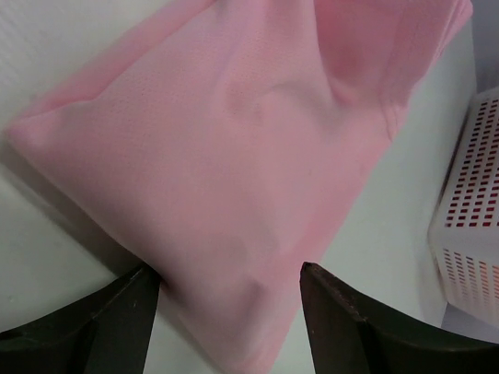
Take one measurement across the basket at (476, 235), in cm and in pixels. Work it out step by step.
True size ≈ 32.5 cm
Edges: (476, 96), (476, 317)
Apparent size = 317 - 96 = 221 px
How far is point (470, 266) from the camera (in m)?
0.431
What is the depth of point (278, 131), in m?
0.167
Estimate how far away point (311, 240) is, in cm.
20.8
